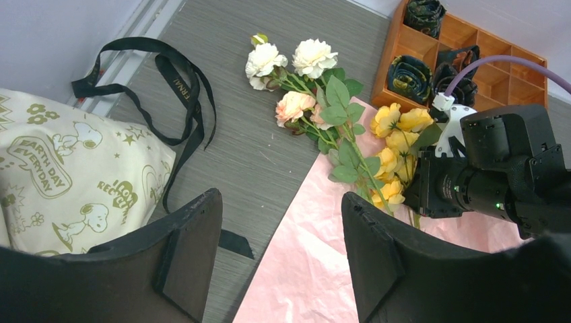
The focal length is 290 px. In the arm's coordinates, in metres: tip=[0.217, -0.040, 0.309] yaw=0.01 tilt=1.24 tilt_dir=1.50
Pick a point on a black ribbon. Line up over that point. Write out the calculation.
Black ribbon: pixel (169, 58)
Spot straight below the gripper: (236, 245)
Error right in the image: about -0.128 m
Error up in the image: about 0.294 m
Image right, in the arm's axes = (cos(yaw), sin(yaw)) = (cos(0.01), sin(0.01)) = (1.000, 0.010)
Image up, in the arm's axes = (-sin(yaw), cos(yaw)) = (-0.010, 1.000)
Move = error right * image right + error up * image up = -0.128 * (1.000, 0.010) + 0.294 * (-0.010, 1.000) = (-0.131, 0.293) m
Target = tip + move = (0.217, -0.040) + (-0.131, 0.293) = (0.086, 0.253) m
Distance to move = sqrt((-0.131)^2 + 0.293^2) = 0.321 m
Lined up before the move (within 0.02 m)? 0.321 >= 0.02, so no
